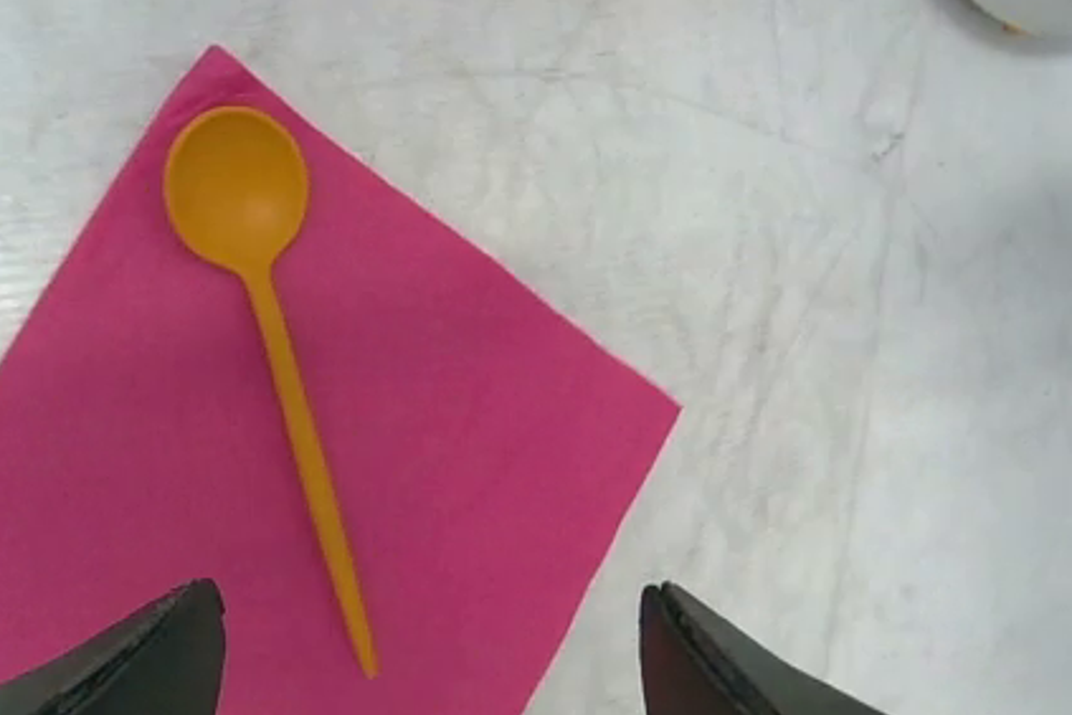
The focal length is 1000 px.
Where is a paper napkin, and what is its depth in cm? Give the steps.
Pixel: (475, 528)
Opposite edges: (9, 351), (539, 680)
Size in the image = √((539 - 9)² + (680 - 351)²) = 624 px
Actual size ≈ 20.2 cm
Distance from the camera = focal length × actual size / size in the image = 1000 × 20.2 / 624 = 32.4 cm
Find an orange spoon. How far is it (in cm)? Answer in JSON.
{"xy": [239, 183], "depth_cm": 28.4}
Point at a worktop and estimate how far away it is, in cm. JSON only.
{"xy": [931, 503], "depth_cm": 43.0}
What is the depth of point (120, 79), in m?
0.278
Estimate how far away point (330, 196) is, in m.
0.305
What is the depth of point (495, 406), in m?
0.336
